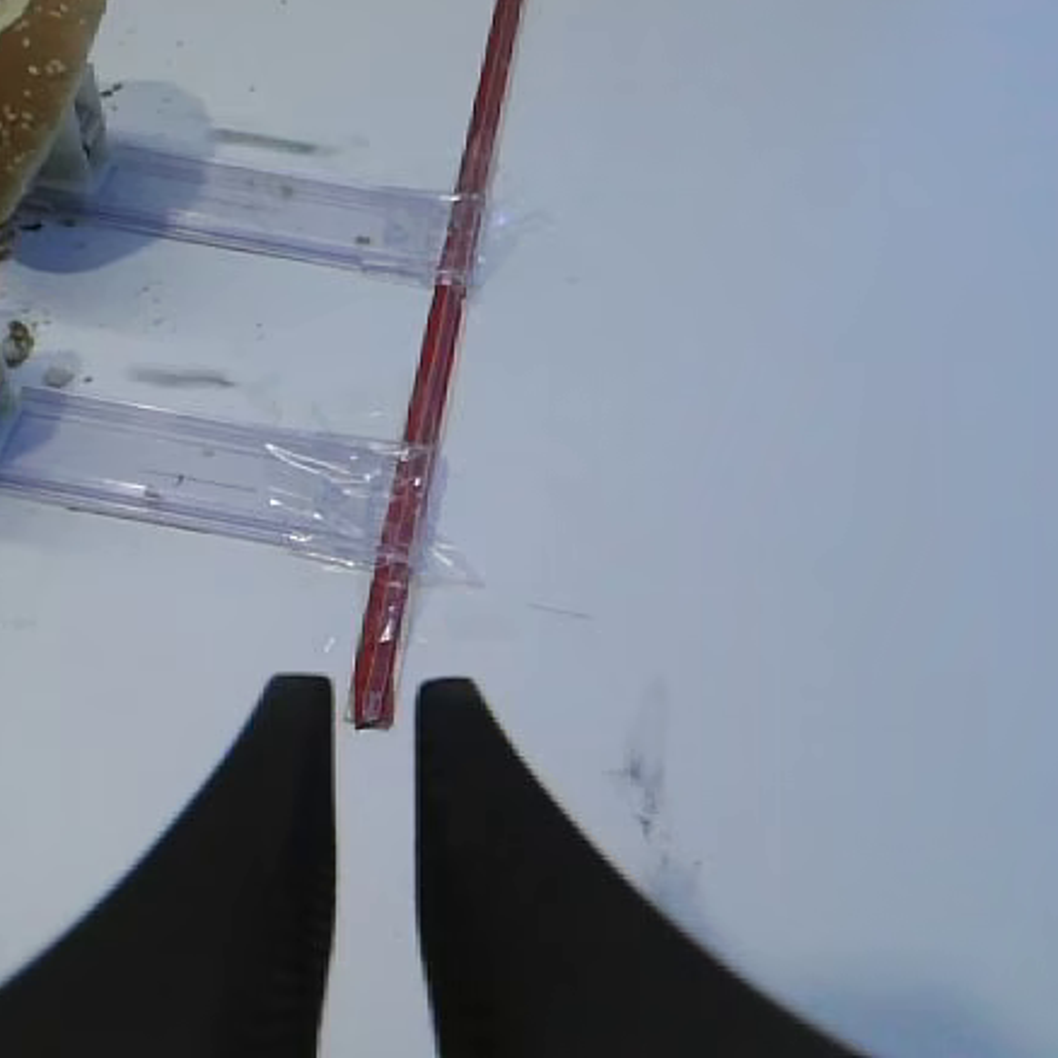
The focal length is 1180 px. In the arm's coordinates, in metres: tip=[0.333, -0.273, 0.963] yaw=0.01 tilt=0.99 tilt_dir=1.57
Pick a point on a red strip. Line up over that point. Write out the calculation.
Red strip: at (382, 629)
Spot straight below the gripper: (356, 1041)
Error right in the image ≈ 0.006 m
Error up in the image ≈ 0.098 m
Image right, in the arm's axes = (cos(yaw), sin(yaw)) = (cos(0.01), sin(0.01)) = (1.000, 0.010)
Image up, in the arm's axes = (-sin(yaw), cos(yaw)) = (-0.010, 1.000)
Move = error right × image right + error up × image up = 0.006 × (1.000, 0.010) + 0.098 × (-0.010, 1.000) = (0.005, 0.098) m
New position = tip + move = (0.333, -0.273) + (0.005, 0.098) = (0.338, -0.175) m
Length of the move = √(0.005² + 0.098²) = 0.098 m
Lined up before moving (within 0.02 m)? 0.098 ≥ 0.02, so no
